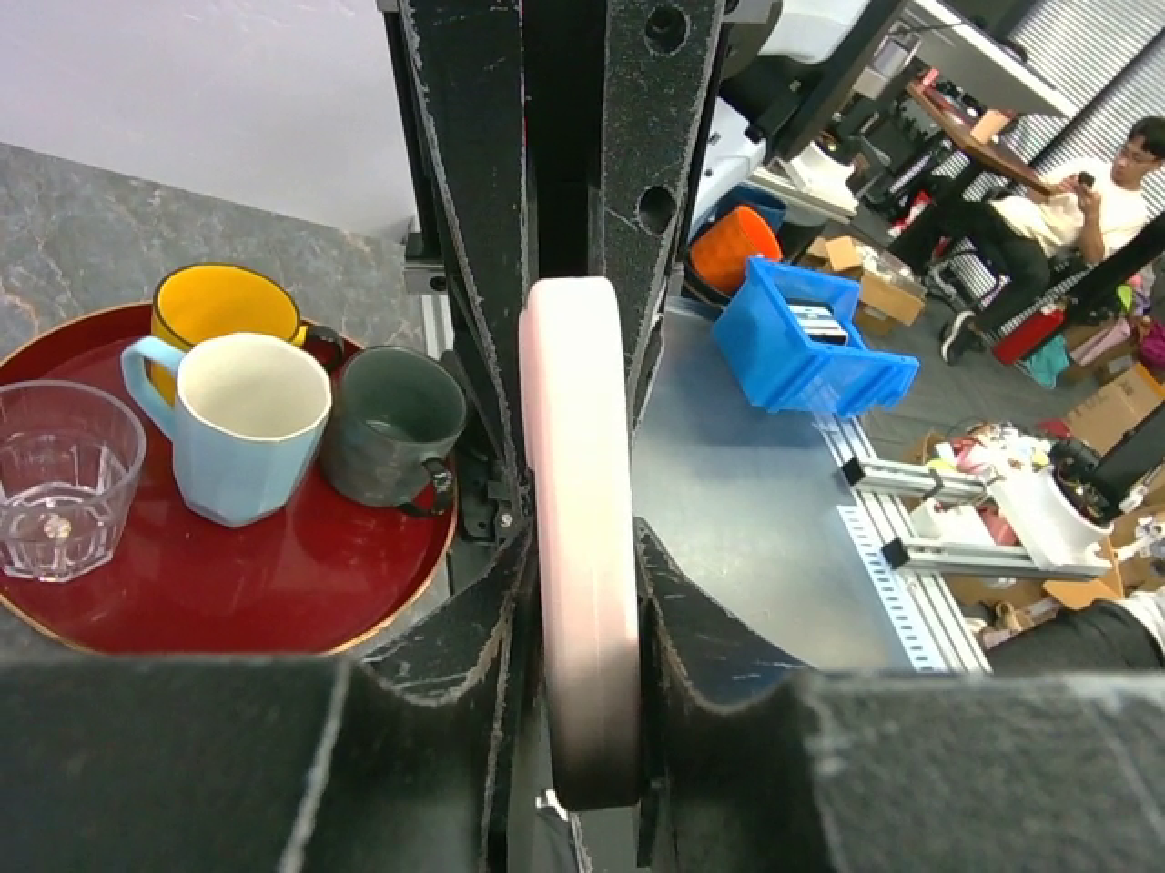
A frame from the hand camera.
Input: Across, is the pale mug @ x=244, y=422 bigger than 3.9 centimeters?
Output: Yep
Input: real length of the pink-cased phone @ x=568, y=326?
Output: 7.1 centimeters
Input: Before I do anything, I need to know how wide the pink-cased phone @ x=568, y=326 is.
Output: 1.2 centimeters
